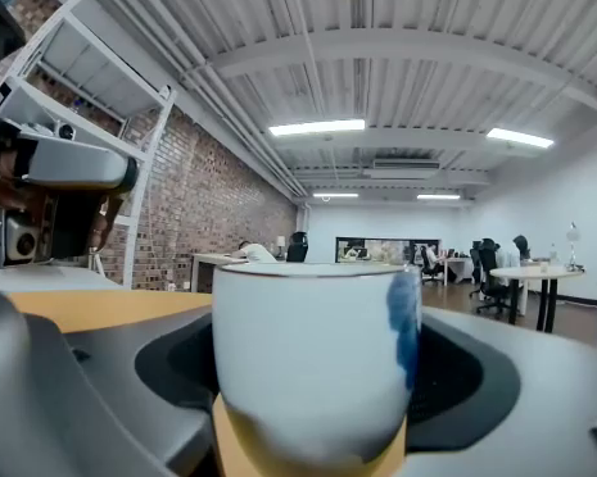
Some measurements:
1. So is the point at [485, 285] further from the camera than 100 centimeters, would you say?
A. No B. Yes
B.
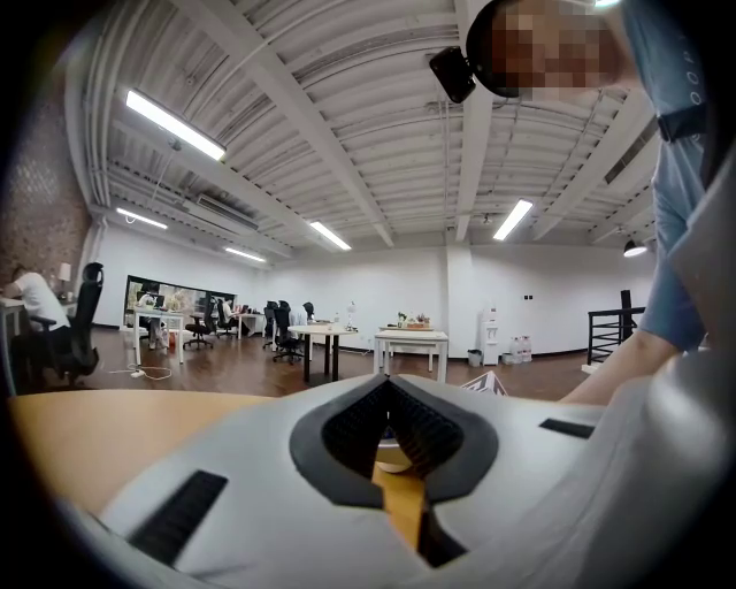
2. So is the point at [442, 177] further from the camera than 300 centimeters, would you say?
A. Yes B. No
B.
